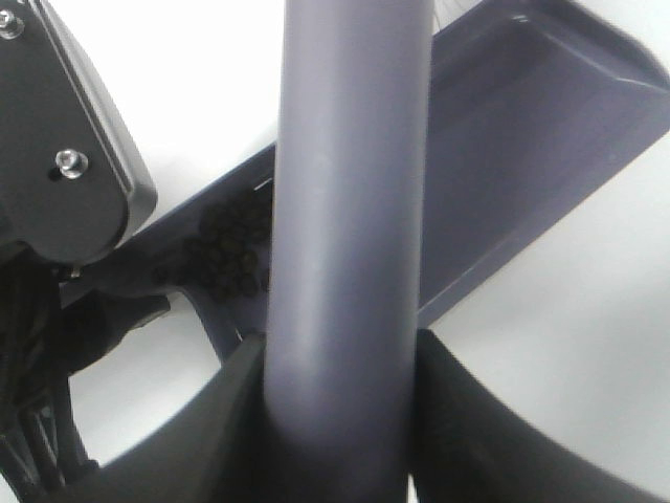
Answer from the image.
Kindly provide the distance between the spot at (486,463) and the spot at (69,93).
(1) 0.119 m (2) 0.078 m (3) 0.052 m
(1)
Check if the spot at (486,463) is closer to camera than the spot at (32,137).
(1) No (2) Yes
(2)
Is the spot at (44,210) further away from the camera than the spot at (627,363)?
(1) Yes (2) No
(2)
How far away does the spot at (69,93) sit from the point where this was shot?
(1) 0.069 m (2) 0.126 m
(2)
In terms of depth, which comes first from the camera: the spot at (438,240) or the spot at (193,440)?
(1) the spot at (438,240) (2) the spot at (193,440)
(2)
